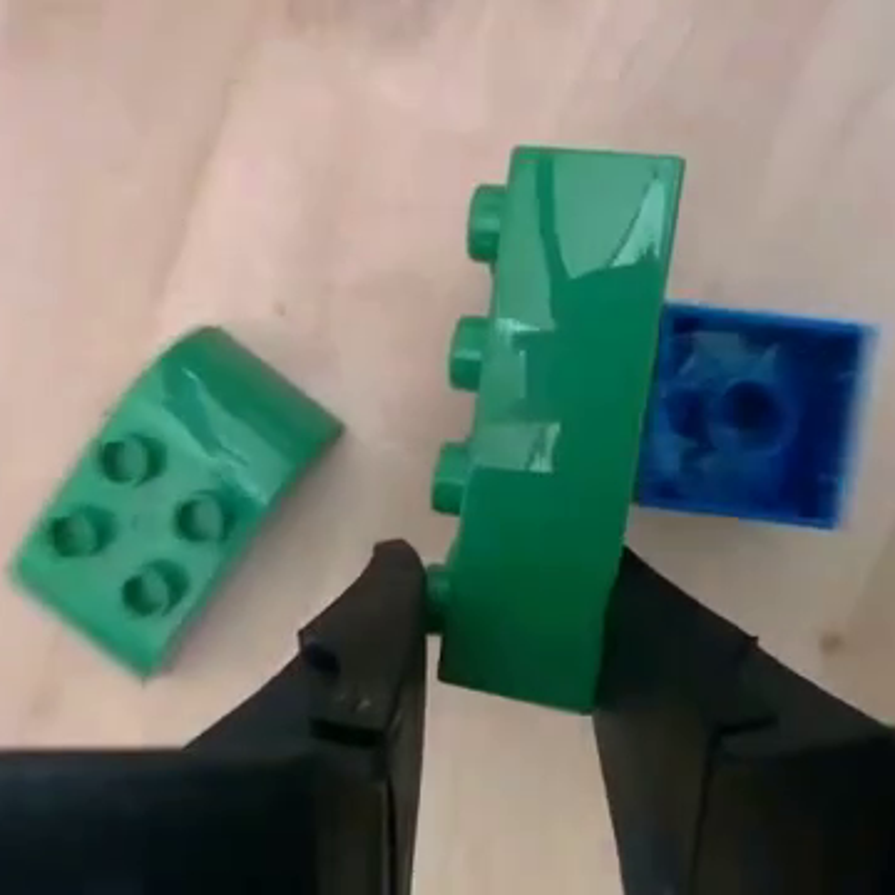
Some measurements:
Is the breadth of the green slope brick seen at [167, 500] smaller than 8 cm? Answer: yes
Estimate, in the real 3D scene, the distance from the long green brick seen at [550, 423] to the green slope brick seen at [167, 500]. Give it in centimeters. Answer: 7.3
which of the blue brick seen at [757, 413] and the long green brick seen at [550, 423] does the camera see from farther away Answer: blue brick
